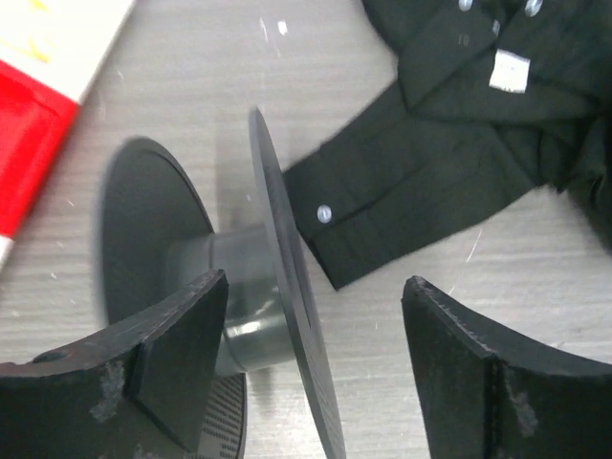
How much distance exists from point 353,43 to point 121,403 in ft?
1.210

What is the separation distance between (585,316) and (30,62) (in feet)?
1.564

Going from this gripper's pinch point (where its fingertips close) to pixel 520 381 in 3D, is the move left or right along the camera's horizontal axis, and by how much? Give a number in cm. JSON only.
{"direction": "right", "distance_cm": 3.0}

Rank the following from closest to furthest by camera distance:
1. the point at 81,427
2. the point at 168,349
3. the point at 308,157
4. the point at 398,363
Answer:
the point at 81,427 → the point at 168,349 → the point at 398,363 → the point at 308,157

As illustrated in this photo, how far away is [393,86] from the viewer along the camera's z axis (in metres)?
0.362

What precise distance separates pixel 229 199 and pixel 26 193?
0.518 ft

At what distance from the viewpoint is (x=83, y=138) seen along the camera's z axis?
37.4 centimetres

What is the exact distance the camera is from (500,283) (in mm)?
328

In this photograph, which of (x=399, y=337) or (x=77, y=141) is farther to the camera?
(x=77, y=141)

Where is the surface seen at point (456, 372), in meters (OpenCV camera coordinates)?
(0.033, 0.031, 0.089)

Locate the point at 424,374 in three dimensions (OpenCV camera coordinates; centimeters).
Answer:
(3.4, 4.2, 11.7)

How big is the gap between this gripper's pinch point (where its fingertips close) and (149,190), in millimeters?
115

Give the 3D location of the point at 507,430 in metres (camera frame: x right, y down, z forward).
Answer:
(0.033, 0.033, 0.066)

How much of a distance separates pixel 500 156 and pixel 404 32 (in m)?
0.132

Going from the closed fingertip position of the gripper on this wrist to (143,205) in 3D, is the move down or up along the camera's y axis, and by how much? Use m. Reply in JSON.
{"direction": "up", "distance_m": 0.032}

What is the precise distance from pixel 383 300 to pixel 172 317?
25.1cm

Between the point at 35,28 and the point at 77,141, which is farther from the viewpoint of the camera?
the point at 77,141

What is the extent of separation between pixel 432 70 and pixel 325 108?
0.095 meters

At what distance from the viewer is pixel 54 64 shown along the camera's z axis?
334 millimetres

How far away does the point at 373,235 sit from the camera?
33.5 cm

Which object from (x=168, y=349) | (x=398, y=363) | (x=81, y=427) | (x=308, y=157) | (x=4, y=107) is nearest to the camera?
(x=81, y=427)

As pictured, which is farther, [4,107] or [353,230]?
[4,107]

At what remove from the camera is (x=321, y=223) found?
342 millimetres

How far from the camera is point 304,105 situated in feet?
1.202

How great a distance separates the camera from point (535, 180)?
0.329 meters

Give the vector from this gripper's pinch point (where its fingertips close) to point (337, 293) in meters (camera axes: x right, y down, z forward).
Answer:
(0.023, 0.032, 0.186)

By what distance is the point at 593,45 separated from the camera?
31.0 centimetres
